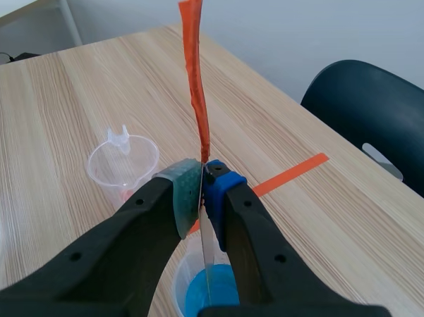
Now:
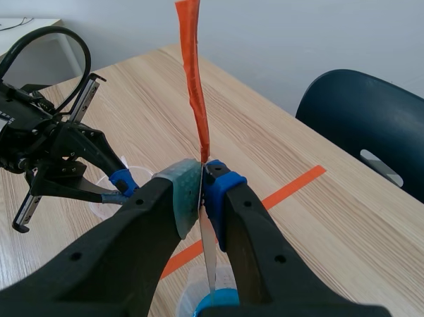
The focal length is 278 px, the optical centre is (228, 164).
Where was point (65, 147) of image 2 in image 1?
moved
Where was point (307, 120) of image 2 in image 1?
[312, 108]
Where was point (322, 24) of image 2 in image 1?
[333, 17]
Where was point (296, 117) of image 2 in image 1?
[302, 104]
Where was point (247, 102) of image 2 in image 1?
[254, 86]
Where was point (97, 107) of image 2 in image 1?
[98, 77]
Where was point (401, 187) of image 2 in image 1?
[403, 180]
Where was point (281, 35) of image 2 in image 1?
[290, 25]
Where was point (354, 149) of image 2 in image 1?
[358, 142]
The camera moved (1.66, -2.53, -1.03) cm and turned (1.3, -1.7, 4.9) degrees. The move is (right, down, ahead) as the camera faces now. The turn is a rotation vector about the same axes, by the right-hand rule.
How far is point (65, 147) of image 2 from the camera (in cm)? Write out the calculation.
In image 1: it moved, so can't triangulate
Depth ≈ 29.2 cm
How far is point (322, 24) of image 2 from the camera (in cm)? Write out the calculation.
In image 1: (333, 17)
Lens distortion: small
Without the rotation = (333, 17) rotated by (-1.3, 1.7, -4.9) degrees = (328, 15)
Disparity in y = 15 − 24 = -9 px, too small to triangulate
Depth ≈ 88.7 cm
